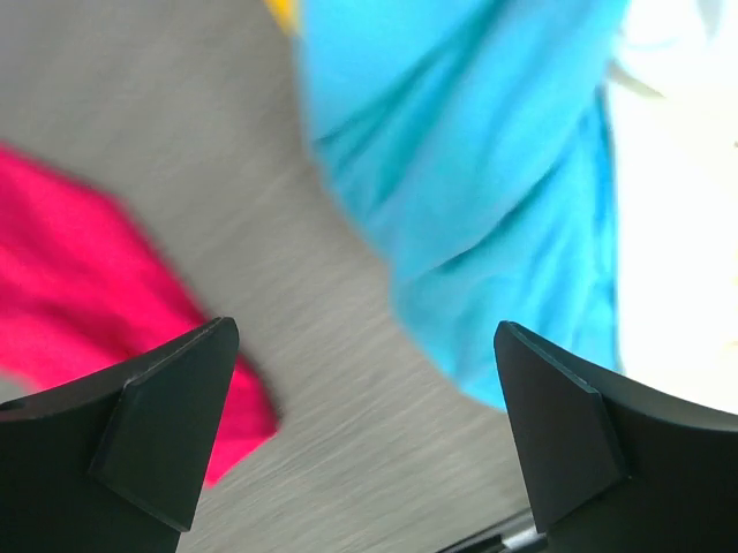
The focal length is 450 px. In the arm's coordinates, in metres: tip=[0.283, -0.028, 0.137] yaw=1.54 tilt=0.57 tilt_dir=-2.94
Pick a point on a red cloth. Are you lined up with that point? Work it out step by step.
Red cloth: at (90, 300)
Going straight down, the gripper lands at: (398, 238)
Error right in the image ≈ -0.215 m
Error up in the image ≈ -0.051 m
Image right, in the arm's axes = (cos(yaw), sin(yaw)) = (cos(1.54), sin(1.54)) = (0.031, 1.000)
Image up, in the arm's axes = (-sin(yaw), cos(yaw)) = (-1.000, 0.031)
Move = error right · image right + error up · image up = -0.215 · (0.031, 1.000) + (-0.051) · (-1.000, 0.031) = (0.044, -0.217) m
Goal = tip + move = (0.283, -0.028) + (0.044, -0.217) = (0.327, -0.245) m
Distance to move = √(0.044² + (-0.217)²) = 0.221 m
Lined up (within 0.02 m)? 0.221 ≥ 0.02, so no
